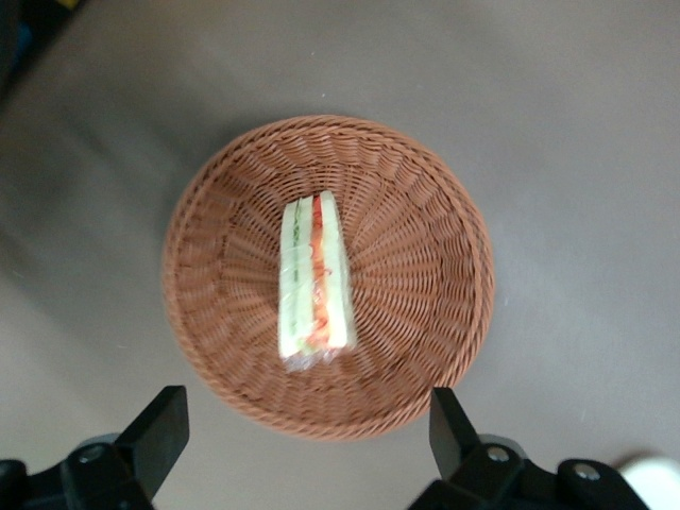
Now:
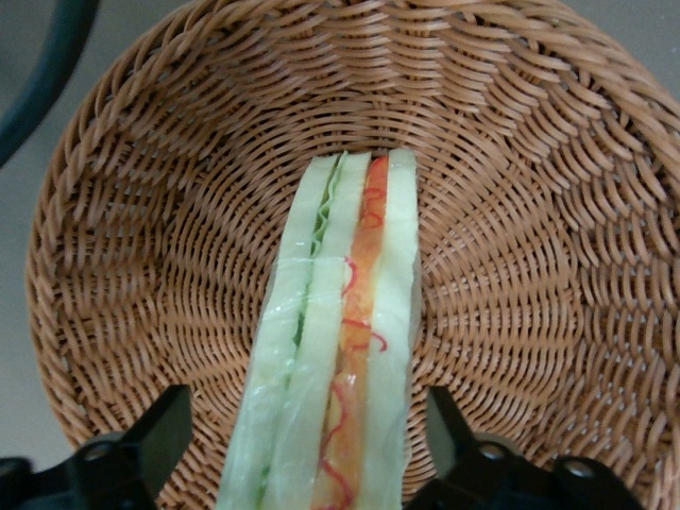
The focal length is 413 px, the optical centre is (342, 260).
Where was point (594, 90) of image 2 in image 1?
[394, 150]
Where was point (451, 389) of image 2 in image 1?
[382, 302]
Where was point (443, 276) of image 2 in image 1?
[363, 246]
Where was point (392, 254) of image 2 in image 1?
[327, 237]
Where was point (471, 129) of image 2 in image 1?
[358, 172]
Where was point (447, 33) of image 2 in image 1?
[330, 139]
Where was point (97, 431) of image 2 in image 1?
[209, 367]
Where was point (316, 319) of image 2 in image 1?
[301, 269]
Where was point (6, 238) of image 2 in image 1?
[131, 285]
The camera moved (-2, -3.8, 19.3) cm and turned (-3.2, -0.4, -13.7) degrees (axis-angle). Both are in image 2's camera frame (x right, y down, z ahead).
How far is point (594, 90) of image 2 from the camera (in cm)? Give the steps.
Same point in image 1: (394, 150)
Lens distortion: small
Without the rotation = (394, 150) rotated by (3.2, 0.4, 13.7) degrees = (426, 141)
Parallax in x = 426 - 594 = -168 px
Pixels from centre = 426 - 342 = 84 px
Depth = (focal length * move right - pixels from centre * move ahead) / parallax = (413 * (-2) - 84 * 19.3) / (-168) = (-826 - 1621.2) / (-168) = -2447.2 / (-168) = 14.6 cm
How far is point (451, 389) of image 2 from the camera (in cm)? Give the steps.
Same point in image 1: (382, 302)
Lens distortion: small
Without the rotation = (382, 302) rotated by (3.2, 0.4, 13.7) degrees = (376, 288)
Parallax in y = 288 - 389 = -101 px
Pixels from centre = 288 - 260 = 28 px
Depth = (focal length * move down - pixels from centre * move ahead) / parallax = (413 * (-3.8) - 28 * 19.3) / (-101) = (-1569.4 - 540.4) / (-101) = -2109.8 / (-101) = 20.9 cm
